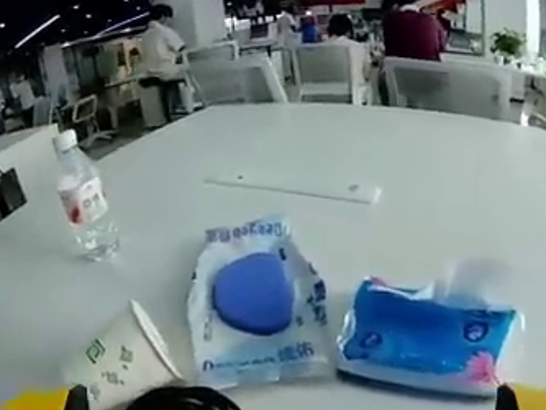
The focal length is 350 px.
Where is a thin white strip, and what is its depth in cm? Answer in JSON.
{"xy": [292, 189], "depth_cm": 56.1}
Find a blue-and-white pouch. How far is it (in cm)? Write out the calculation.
Pixel: (254, 299)
Edges: (186, 311), (324, 291)
Apparent size = √((324 - 186)² + (311 - 291)²) = 139 px
Actual size ≈ 13.6 cm
Distance = focal length · actual size / apparent size = 350 · 13.6 / 139 = 34.2 cm
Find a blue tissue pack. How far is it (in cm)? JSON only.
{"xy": [427, 335], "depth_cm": 25.4}
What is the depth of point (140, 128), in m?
4.106
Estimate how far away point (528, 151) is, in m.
0.648
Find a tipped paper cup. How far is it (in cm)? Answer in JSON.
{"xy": [122, 356], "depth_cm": 22.7}
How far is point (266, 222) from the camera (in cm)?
42.5
